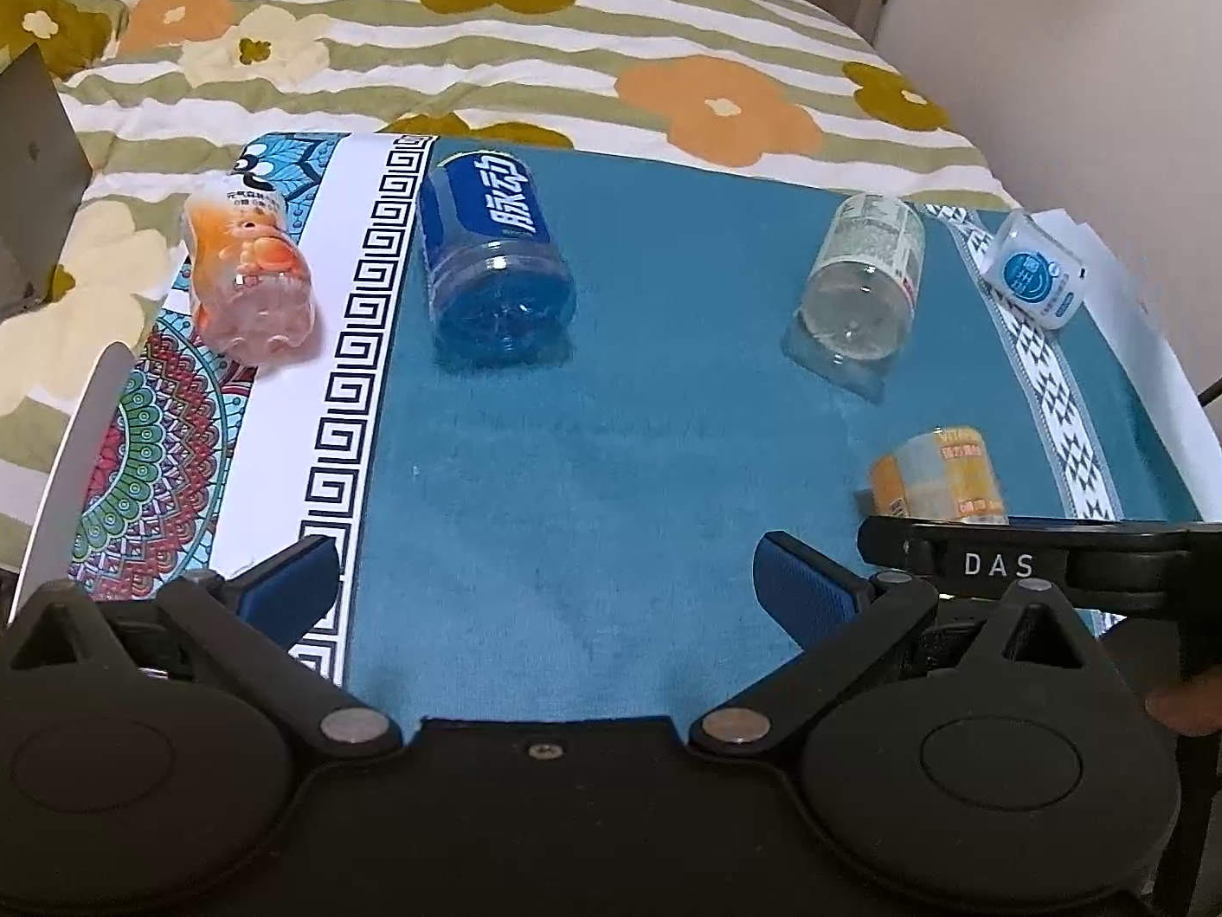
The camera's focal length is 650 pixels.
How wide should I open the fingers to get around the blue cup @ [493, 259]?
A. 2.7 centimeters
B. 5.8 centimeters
B
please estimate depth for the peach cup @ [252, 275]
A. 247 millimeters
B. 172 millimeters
A
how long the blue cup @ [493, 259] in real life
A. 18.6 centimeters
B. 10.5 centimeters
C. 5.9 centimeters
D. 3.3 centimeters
B
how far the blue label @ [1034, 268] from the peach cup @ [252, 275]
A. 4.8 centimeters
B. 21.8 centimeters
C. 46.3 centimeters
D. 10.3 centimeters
C
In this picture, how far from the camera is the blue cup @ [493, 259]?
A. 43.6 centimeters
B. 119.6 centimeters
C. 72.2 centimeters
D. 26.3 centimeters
D
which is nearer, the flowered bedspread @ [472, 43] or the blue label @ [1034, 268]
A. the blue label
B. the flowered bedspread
A
